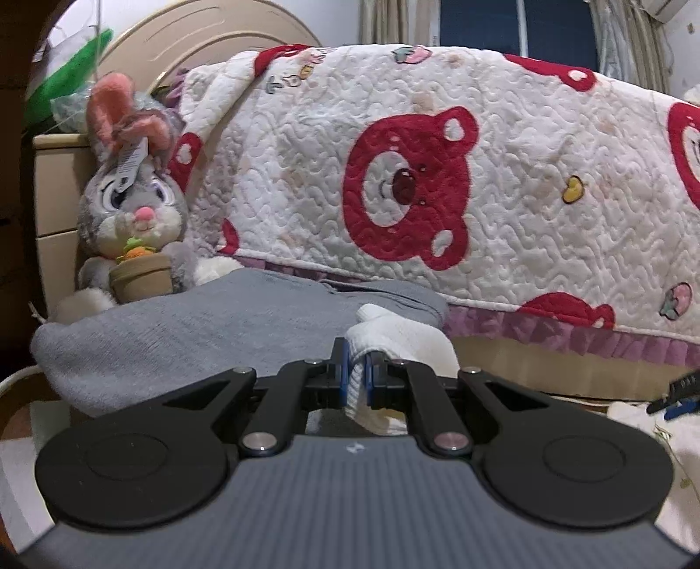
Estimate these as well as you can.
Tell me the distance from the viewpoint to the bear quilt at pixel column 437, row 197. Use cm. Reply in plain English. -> Around 45.0 centimetres.
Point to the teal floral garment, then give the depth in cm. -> I can't find the teal floral garment in this picture.
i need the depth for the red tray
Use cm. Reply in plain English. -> I can't spot any red tray.
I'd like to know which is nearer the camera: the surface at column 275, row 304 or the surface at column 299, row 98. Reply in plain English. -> I'd say the surface at column 275, row 304.
